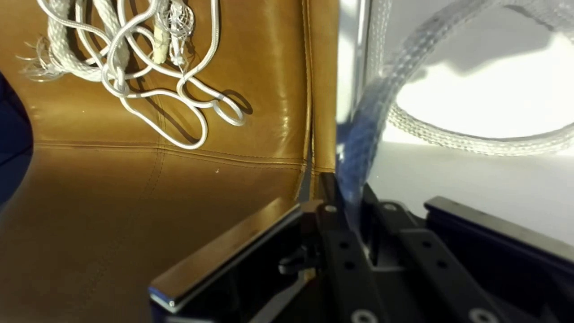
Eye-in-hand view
Depth check: is the surface at column 78, row 228 in front of the surface at column 21, row 139 from the camera's point of view?
1: Yes 2: No
1: Yes
How far off is the surface at column 329, row 133 from whoever took this picture?
1: 4.0 inches 2: 14.5 inches 3: 7.7 inches
2: 14.5 inches
How far away does the surface at column 386, row 292 sit from the point where this was shot?
1: 3.5 inches 2: 5.9 inches 3: 2.0 inches
1: 3.5 inches
How far into the scene is the surface at column 187, row 73, counting from the camera?
1: 14.7 inches 2: 23.2 inches
1: 14.7 inches
What's the depth to the surface at column 243, row 149?
1: 9.4 inches 2: 16.0 inches
2: 16.0 inches
